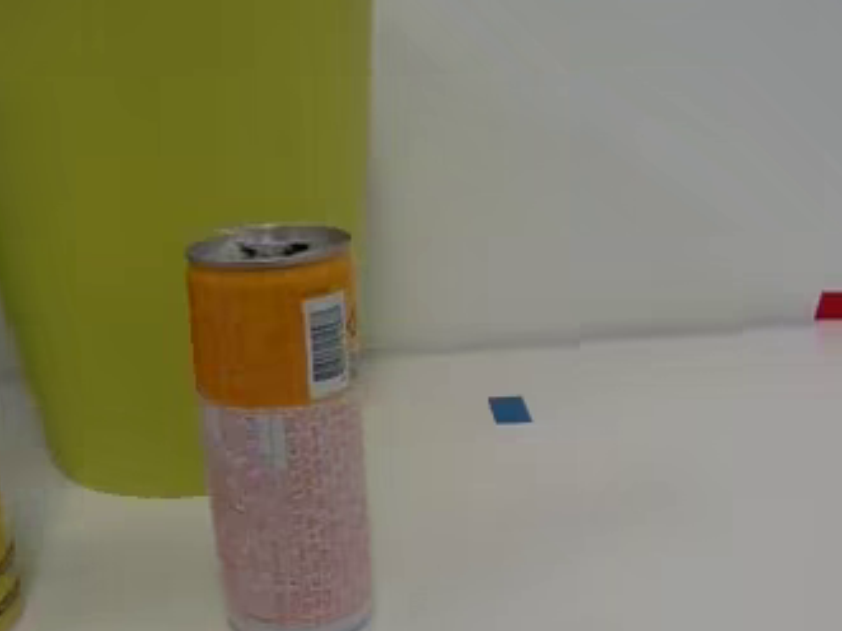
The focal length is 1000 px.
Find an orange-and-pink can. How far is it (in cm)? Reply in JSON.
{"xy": [281, 431], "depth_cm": 30.0}
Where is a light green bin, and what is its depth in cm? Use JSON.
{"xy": [156, 189], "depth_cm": 38.8}
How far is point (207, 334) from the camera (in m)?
0.298
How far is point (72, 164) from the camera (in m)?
0.384
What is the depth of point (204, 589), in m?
0.373
